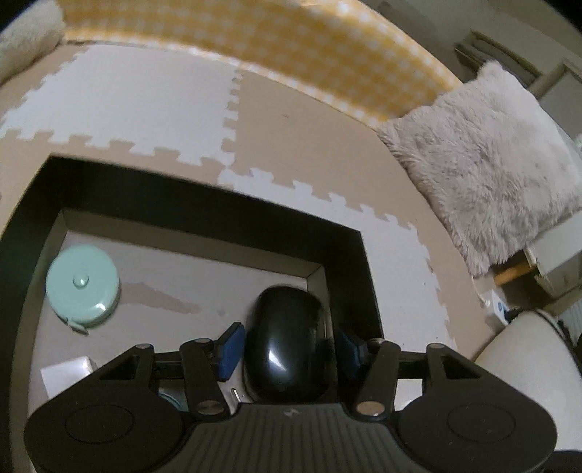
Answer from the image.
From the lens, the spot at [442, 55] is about 1.215 m away.
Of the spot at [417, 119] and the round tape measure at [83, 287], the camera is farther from the spot at [417, 119].
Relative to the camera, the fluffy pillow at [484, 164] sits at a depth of 0.362 m.
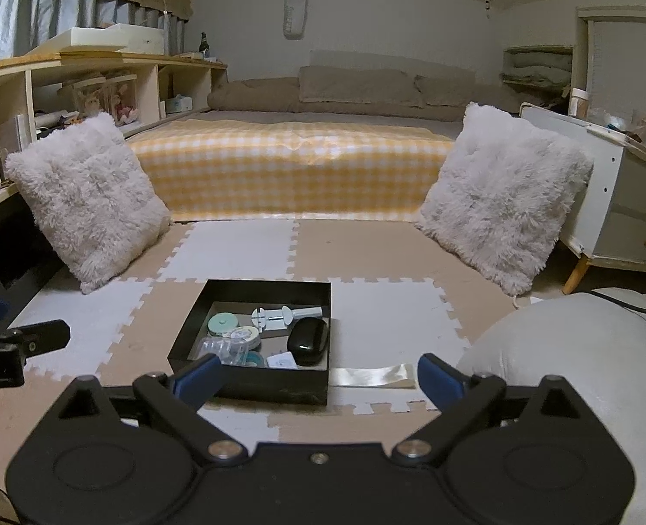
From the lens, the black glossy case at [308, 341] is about 0.430 m away.
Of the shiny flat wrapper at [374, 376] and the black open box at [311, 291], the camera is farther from the black open box.
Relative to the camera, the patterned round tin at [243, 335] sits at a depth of 0.442 m.
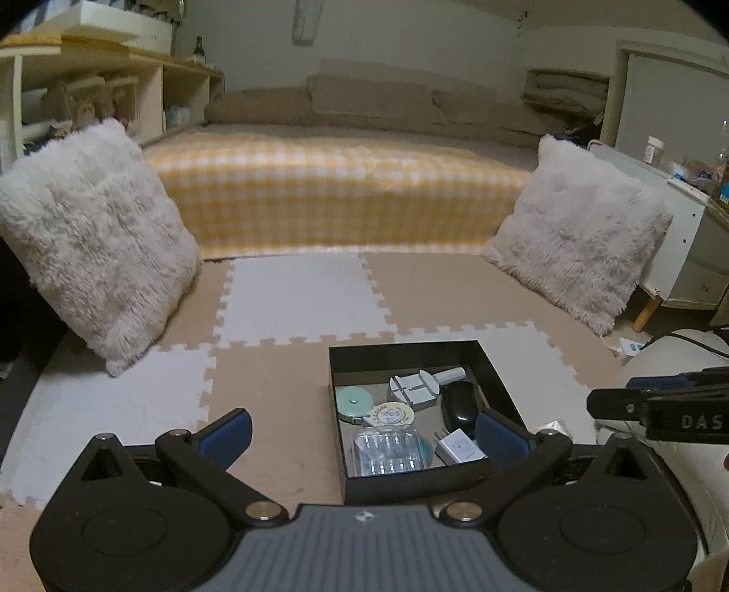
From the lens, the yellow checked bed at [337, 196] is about 0.644 m away.
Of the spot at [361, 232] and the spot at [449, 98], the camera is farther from the spot at [449, 98].
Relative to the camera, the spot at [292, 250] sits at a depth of 0.732 m.
